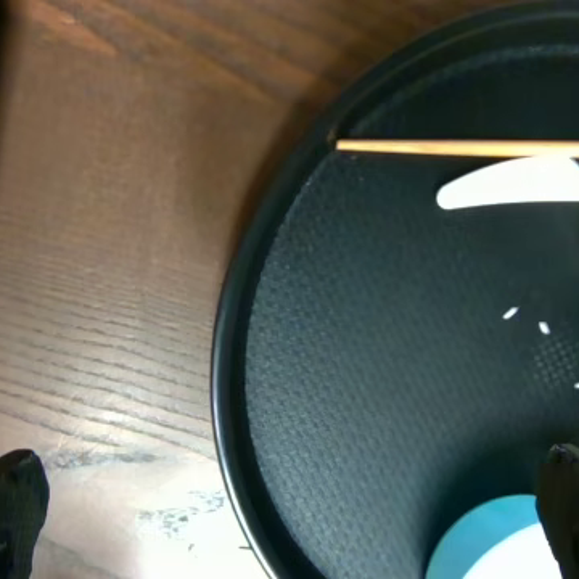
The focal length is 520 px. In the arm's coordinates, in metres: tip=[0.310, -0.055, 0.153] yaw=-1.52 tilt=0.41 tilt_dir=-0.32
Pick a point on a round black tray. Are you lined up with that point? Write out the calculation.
Round black tray: pixel (398, 401)
Spot straight below the gripper: (240, 335)
Offset right in the picture ≈ 0.080 m
Offset up in the picture ≈ -0.035 m
Picture right, in the arm's axes = (cos(yaw), sin(yaw)) = (cos(-1.52), sin(-1.52)) = (0.051, -0.999)
Picture up, in the arm's axes = (-sin(yaw), cos(yaw)) = (0.999, 0.051)
Move = offset right × picture right + offset up × picture up = 0.080 × (0.051, -0.999) + (-0.035) × (0.999, 0.051) = (-0.031, -0.082) m
Goal = tip + move = (0.310, -0.055) + (-0.031, -0.082) = (0.279, -0.137) m
Length of the move = √((-0.031)² + (-0.082)²) = 0.088 m
Lined up (within 0.02 m)? 0.088 ≥ 0.02, so no
